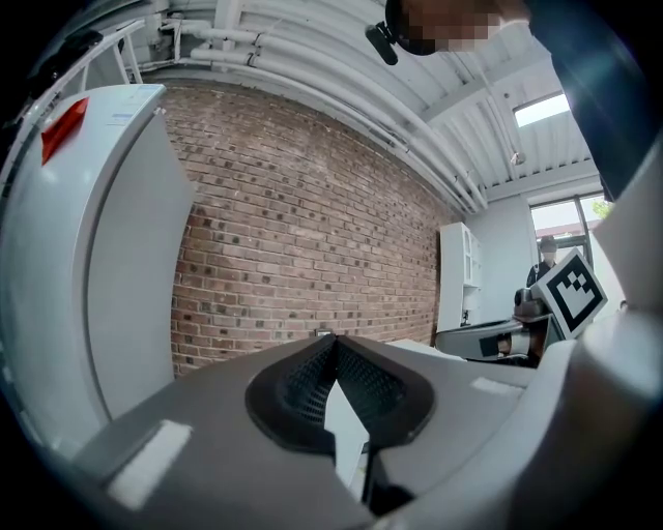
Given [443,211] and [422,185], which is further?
[443,211]

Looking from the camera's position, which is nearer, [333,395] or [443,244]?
[333,395]

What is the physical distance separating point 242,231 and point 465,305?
233.9 cm

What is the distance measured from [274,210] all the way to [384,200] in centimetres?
88.3

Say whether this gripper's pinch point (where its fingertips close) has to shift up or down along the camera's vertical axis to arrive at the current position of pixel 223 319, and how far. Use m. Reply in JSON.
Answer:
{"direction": "down", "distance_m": 0.232}

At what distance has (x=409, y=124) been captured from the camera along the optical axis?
1.06 m

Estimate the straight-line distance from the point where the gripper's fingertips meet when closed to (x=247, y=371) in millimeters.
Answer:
73

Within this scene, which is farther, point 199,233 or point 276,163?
point 276,163

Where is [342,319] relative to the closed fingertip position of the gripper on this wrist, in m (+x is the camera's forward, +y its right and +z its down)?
(0.833, 0.046, 0.318)

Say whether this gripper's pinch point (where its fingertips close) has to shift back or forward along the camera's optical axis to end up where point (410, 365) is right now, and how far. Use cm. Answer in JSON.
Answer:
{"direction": "back", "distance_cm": 5.4}

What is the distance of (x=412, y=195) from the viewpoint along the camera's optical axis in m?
1.42

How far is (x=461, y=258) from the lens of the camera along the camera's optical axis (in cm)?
129.3

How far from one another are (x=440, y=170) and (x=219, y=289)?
218.7cm

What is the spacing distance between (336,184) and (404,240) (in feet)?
2.46

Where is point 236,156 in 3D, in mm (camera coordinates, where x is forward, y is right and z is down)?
(700, -548, -588)

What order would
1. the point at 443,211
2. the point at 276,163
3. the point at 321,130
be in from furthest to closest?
the point at 443,211 > the point at 321,130 > the point at 276,163

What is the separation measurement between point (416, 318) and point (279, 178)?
157.8 centimetres

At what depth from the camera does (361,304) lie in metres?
1.02

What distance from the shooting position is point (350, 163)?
1.07m

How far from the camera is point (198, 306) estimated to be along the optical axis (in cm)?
58.3

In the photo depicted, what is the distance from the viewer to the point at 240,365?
54 mm

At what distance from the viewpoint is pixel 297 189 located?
86.5cm

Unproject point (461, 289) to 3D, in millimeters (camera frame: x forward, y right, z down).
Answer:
(1248, 1236, 280)

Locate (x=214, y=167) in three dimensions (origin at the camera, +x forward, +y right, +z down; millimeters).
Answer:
(644, -640, -505)

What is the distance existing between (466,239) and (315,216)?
1.64 meters

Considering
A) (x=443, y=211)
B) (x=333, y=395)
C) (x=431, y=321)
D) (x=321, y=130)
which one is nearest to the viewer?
(x=333, y=395)

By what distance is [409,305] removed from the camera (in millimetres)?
1268
